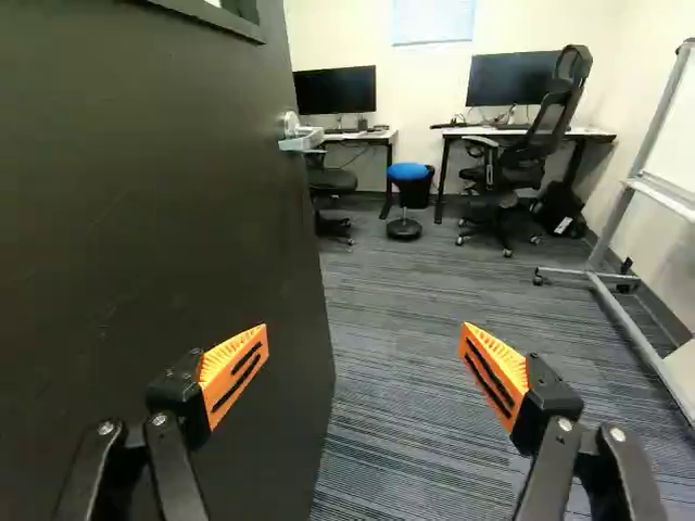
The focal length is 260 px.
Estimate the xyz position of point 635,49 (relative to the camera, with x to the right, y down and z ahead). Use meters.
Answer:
(1.911, -1.521, 1.662)

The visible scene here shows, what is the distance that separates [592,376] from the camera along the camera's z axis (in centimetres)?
110.7

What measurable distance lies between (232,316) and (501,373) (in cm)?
32.4

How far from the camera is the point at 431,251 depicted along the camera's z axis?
2054mm

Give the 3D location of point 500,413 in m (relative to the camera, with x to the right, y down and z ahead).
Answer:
(0.073, 0.073, 0.132)

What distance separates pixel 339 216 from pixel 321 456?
2192 mm

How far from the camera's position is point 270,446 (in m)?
0.464

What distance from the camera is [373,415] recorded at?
1.022m

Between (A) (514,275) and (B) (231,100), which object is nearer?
(B) (231,100)

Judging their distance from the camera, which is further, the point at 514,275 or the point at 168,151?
the point at 514,275

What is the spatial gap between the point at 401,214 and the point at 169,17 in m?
2.569

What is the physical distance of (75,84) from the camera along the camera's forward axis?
16.4 cm

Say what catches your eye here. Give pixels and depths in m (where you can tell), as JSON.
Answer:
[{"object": "mesh-backed office chair", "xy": [532, 137]}, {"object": "metal lever handle", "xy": [301, 137]}, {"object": "round blue stool", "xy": [408, 172], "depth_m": 1.886}]

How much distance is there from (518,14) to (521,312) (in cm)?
232.2

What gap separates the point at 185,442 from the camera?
0.321ft

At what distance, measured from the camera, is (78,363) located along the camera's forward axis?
6.88 inches

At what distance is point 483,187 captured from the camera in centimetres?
191.1

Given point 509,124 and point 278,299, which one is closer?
point 278,299
